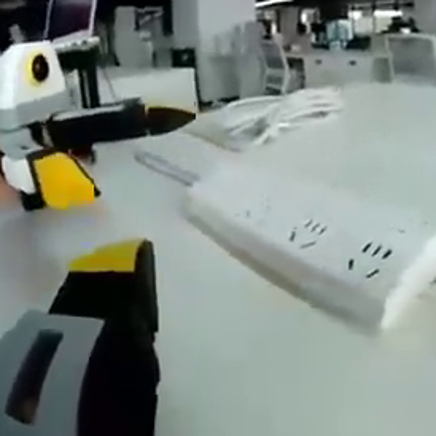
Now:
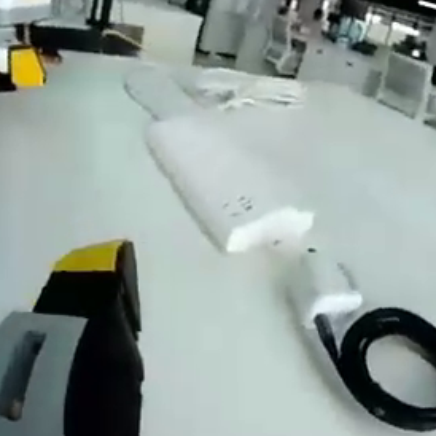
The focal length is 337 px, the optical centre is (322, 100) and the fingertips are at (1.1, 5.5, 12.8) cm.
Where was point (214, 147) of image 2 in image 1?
[275, 191]
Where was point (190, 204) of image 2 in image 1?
[294, 281]
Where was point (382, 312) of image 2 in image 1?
out of view
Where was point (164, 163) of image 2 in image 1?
[227, 236]
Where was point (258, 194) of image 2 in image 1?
[387, 228]
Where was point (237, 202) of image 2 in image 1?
[365, 254]
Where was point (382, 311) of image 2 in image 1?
out of view
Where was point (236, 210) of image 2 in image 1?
[372, 266]
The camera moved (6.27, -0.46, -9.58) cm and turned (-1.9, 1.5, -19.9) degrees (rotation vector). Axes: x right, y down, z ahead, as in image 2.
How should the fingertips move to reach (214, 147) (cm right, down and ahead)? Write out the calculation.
In image 1: (275, 191)
Lens distortion: too large to triangulate
Estimated depth ≈ 35.7 cm
Right of the camera ≈ -12.0 cm
Down from the camera ≈ 5.2 cm
From the fingertips = (right, down, depth) - fingertips = (-12.0, 5.2, 35.7) - (1.1, 5.5, 12.8) = (-13.1, -0.3, 22.9) cm
Between the fingers? no
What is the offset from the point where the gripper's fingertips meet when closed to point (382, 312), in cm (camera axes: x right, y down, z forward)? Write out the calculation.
In image 1: out of view, so can't triangulate
Estimated depth ≈ 19.4 cm
Right of the camera ≈ 4.1 cm
Down from the camera ≈ 14.5 cm
From the fingertips = (right, down, depth) - fingertips = (4.1, 14.5, 19.4) - (1.1, 5.5, 12.8) = (3.0, 9.0, 6.6) cm
Between the fingers? no
